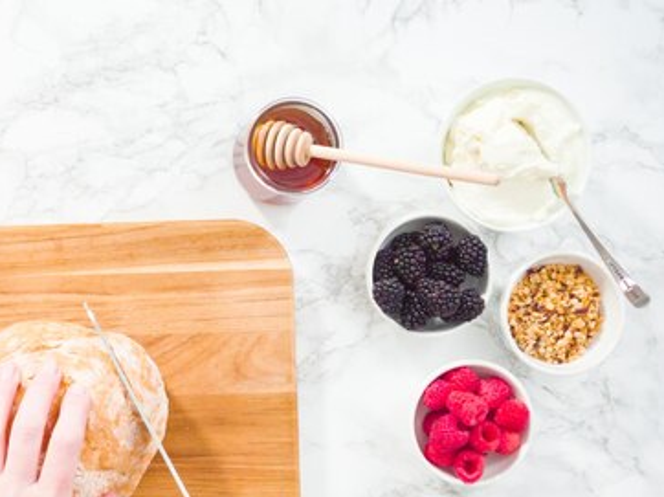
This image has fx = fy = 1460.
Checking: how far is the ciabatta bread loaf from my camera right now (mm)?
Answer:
885 mm
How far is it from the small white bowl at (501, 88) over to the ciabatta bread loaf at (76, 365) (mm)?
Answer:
331 mm
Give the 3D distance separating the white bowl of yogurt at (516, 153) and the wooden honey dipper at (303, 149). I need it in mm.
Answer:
138 mm
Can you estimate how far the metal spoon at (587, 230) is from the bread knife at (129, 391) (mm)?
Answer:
315 mm
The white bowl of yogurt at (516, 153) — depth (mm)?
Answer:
927 mm
